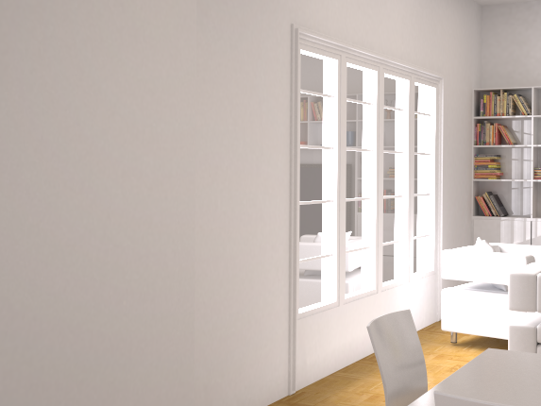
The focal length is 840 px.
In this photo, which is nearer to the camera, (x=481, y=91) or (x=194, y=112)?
(x=194, y=112)

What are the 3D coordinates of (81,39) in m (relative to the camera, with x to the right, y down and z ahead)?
(-0.81, -0.70, 3.56)

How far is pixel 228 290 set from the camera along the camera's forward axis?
198 inches

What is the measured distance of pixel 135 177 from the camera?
392 centimetres

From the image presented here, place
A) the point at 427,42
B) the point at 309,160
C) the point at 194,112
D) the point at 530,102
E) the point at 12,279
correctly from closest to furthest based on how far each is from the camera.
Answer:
the point at 12,279 < the point at 194,112 < the point at 309,160 < the point at 427,42 < the point at 530,102

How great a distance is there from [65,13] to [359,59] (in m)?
3.61

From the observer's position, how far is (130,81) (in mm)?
3866

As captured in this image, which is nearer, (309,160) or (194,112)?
(194,112)

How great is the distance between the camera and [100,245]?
3714mm

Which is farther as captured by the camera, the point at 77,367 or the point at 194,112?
the point at 194,112

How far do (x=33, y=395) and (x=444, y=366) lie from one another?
403cm

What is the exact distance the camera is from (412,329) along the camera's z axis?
12.0ft

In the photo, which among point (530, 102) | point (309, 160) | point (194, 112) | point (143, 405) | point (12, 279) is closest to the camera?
point (12, 279)

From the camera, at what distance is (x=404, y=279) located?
776cm

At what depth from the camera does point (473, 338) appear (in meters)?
7.76

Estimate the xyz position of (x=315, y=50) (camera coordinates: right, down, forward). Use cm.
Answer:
(33, -110, 601)

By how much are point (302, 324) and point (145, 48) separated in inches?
104

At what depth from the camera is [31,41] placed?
331 cm

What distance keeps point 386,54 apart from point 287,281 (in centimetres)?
254

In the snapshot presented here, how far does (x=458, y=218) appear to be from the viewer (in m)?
9.22

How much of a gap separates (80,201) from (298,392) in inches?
110

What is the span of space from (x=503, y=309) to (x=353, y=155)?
6.02ft

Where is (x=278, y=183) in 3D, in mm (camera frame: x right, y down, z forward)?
(56, -129, 5557)
